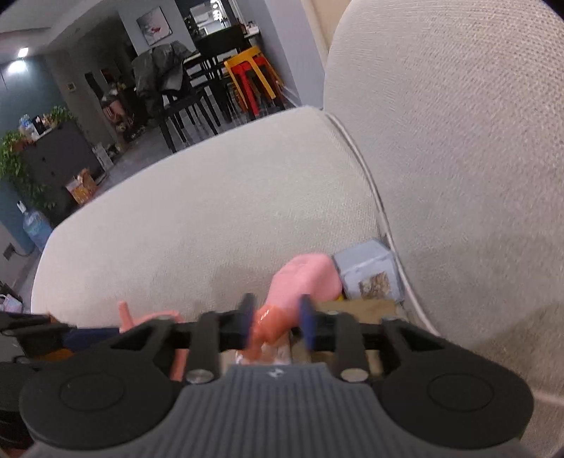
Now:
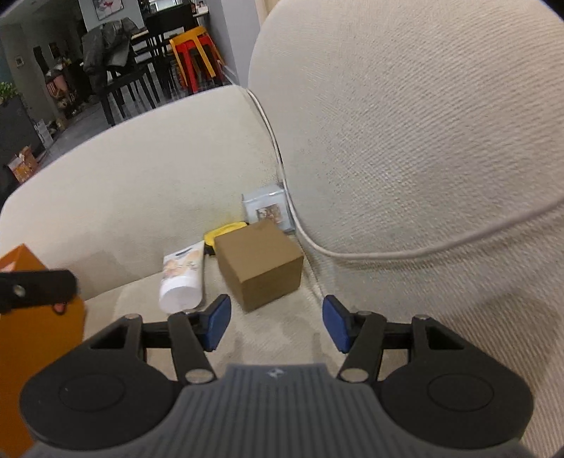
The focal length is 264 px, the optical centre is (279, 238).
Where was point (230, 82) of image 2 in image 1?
[291, 103]
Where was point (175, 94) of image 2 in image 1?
[235, 117]
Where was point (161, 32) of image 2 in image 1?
[214, 55]
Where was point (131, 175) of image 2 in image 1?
[191, 220]
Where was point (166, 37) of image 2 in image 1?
[220, 60]
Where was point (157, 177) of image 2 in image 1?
[225, 224]
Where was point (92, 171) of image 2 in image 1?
[143, 211]
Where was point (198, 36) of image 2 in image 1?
[253, 57]
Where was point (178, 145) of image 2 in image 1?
[250, 182]
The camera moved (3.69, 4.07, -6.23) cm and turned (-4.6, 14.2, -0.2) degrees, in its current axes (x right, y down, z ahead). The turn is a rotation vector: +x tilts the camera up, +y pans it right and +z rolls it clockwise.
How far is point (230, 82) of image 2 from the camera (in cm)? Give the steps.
In image 1: (291, 103)
Lens distortion: too large to triangulate
Estimated depth ≈ 162.4 cm
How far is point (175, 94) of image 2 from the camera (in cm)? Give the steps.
In image 1: (235, 117)
Lens distortion: too large to triangulate
Estimated depth ≈ 196.4 cm
